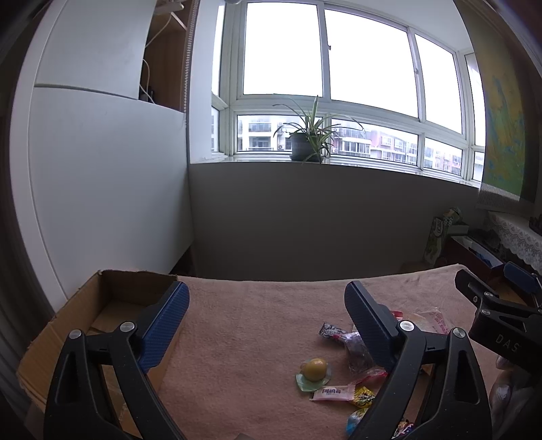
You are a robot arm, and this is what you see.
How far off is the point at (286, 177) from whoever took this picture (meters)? It's about 0.747 meters away.
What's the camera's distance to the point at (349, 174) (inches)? The camera is 28.9 inches from the point at (349, 174).
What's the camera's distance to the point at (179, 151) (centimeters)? The camera is 65.9 centimeters from the point at (179, 151).
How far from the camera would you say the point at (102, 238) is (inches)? Maybe 12.5 inches.
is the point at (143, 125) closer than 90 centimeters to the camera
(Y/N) Y.
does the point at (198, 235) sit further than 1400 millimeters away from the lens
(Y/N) N.
